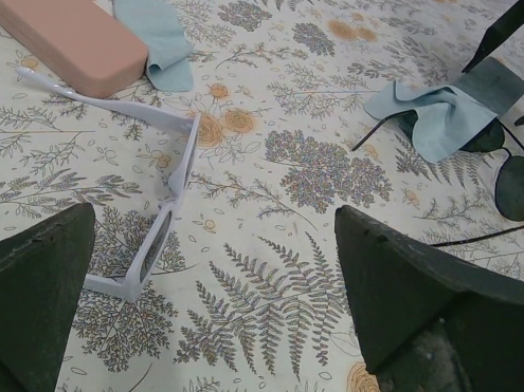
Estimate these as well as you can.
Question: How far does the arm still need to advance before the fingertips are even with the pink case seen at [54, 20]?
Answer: About 0.232 metres

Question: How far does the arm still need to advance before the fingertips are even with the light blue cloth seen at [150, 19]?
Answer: About 0.307 metres

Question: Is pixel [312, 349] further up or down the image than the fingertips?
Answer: Down

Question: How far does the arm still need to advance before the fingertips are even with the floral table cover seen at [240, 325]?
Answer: About 0.013 metres

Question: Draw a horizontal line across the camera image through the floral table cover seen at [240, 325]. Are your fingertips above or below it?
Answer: Above

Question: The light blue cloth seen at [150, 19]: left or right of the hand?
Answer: Left

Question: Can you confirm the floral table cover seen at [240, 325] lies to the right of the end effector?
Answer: Yes

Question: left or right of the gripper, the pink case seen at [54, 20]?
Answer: Left

